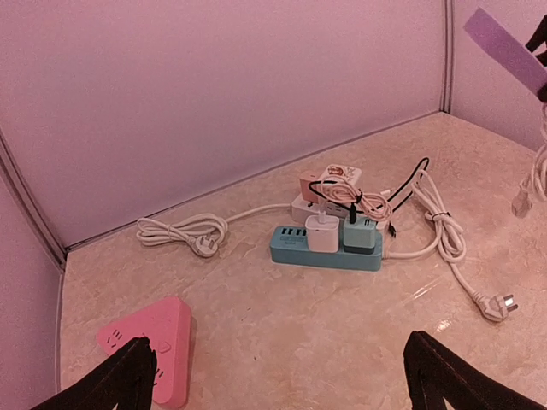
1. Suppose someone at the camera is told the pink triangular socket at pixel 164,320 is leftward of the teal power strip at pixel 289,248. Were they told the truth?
yes
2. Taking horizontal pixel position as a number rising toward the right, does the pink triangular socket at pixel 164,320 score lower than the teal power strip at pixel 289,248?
yes
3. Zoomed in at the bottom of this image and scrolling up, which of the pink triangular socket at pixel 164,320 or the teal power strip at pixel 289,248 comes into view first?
the pink triangular socket
